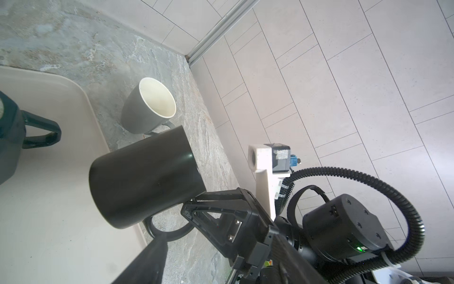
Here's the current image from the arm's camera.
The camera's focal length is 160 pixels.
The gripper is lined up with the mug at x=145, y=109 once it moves 13.7cm left and 1.7cm up.
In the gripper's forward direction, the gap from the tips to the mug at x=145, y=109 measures 22.6cm.
